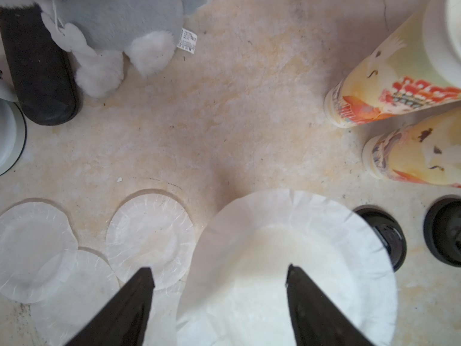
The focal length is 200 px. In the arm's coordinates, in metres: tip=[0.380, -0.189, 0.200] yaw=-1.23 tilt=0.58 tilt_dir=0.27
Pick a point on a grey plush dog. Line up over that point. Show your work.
Grey plush dog: pixel (102, 21)
Spot straight below the gripper: (217, 266)
Gap right in the picture ≈ -0.107 m
Gap up in the picture ≈ 0.189 m
Picture right, in the arm's axes = (cos(yaw), sin(yaw)) = (cos(-1.23), sin(-1.23)) = (0.334, -0.942)
Picture up, in the arm's axes = (-sin(yaw), cos(yaw)) = (0.942, 0.334)
Move = gap right * picture right + gap up * picture up = -0.107 * (0.334, -0.942) + 0.189 * (0.942, 0.334) = (0.142, 0.164) m
Goal = tip + move = (0.380, -0.189) + (0.142, 0.164) = (0.522, -0.025) m
Distance to move = sqrt(0.142^2 + 0.164^2) = 0.217 m
Lined up already (within 0.02 m)? 0.217 >= 0.02, so no
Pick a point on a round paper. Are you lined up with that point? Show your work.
Round paper: pixel (32, 242)
Spot straight below the gripper: (217, 266)
Gap right in the picture ≈ -0.240 m
Gap up in the picture ≈ -0.028 m (measured parallel to the ground, though from here the point appears above the landing spot)
Picture right, in the arm's axes = (cos(yaw), sin(yaw)) = (cos(-1.23), sin(-1.23)) = (0.334, -0.942)
Picture up, in the arm's axes = (-sin(yaw), cos(yaw)) = (0.942, 0.334)
Move = gap right * picture right + gap up * picture up = -0.240 * (0.334, -0.942) + (-0.028) * (0.942, 0.334) = (-0.107, 0.217) m
Goal = tip + move = (0.380, -0.189) + (-0.107, 0.217) = (0.273, 0.028) m
Distance to move = sqrt((-0.107)^2 + 0.217^2) = 0.242 m
Lined up (within 0.02 m)? 0.242 >= 0.02, so no
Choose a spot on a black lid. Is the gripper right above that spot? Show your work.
Black lid: pixel (387, 228)
Spot straight below the gripper: (217, 266)
Gap right in the picture ≈ 0.236 m
Gap up in the picture ≈ -0.014 m (measured parallel to the ground, though from here the point appears above the landing spot)
Picture right, in the arm's axes = (cos(yaw), sin(yaw)) = (cos(-1.23), sin(-1.23)) = (0.334, -0.942)
Picture up, in the arm's axes = (-sin(yaw), cos(yaw)) = (0.942, 0.334)
Move = gap right * picture right + gap up * picture up = 0.236 * (0.334, -0.942) + (-0.014) * (0.942, 0.334) = (0.066, -0.227) m
Goal = tip + move = (0.380, -0.189) + (0.066, -0.227) = (0.446, -0.416) m
Distance to move = sqrt(0.066^2 + (-0.227)^2) = 0.236 m
Lined up (within 0.02 m)? 0.236 >= 0.02, so no
